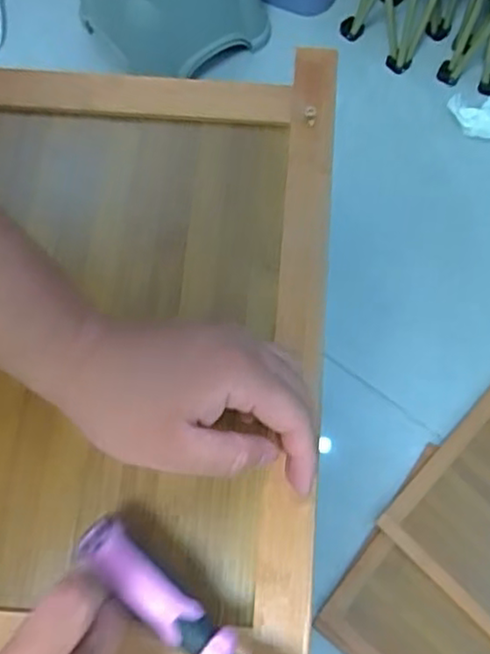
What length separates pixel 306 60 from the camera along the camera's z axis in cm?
45.6

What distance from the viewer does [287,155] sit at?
0.439 metres

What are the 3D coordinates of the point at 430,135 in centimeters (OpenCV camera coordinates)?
(34.5, -35.6, 122.0)

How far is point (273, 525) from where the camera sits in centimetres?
37.6

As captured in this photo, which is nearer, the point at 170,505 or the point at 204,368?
the point at 204,368

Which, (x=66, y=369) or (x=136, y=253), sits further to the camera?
(x=136, y=253)

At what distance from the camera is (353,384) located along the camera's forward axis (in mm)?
1085

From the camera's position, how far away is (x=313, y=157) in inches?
17.47

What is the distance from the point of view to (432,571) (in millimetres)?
971

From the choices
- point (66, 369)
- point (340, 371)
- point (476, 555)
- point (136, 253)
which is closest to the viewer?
point (66, 369)

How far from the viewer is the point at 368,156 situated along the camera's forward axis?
4.154ft

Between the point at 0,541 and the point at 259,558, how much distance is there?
138 millimetres

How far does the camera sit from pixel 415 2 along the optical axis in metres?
1.132

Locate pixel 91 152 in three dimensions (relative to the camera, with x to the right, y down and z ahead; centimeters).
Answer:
(-10.4, -11.9, 46.2)

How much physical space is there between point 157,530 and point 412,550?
0.692 m

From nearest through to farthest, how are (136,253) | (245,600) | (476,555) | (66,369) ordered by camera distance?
(66,369) < (245,600) < (136,253) < (476,555)

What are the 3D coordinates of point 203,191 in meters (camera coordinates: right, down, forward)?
(-0.027, -0.090, 0.446)

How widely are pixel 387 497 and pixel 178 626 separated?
722mm

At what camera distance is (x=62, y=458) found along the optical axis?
1.300 feet

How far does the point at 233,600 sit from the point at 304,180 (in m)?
0.248

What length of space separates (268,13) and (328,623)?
1054 millimetres

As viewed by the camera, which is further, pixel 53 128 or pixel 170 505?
pixel 53 128

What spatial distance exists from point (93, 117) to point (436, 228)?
85.9 centimetres
